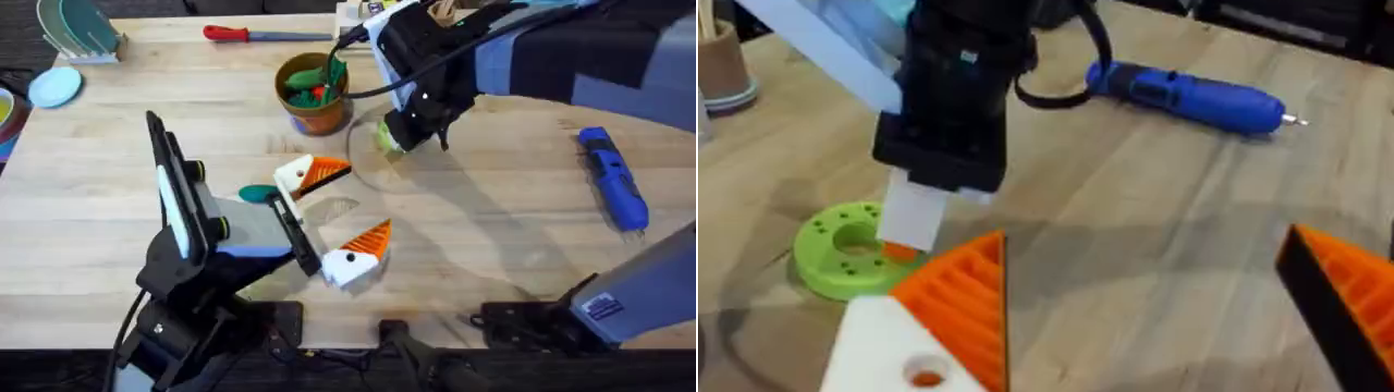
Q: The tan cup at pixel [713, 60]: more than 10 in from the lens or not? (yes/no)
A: yes
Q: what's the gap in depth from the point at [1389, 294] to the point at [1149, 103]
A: 20.0 in
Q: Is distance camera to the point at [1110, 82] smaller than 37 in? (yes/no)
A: yes
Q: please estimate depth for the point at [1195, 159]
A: 23.0 in
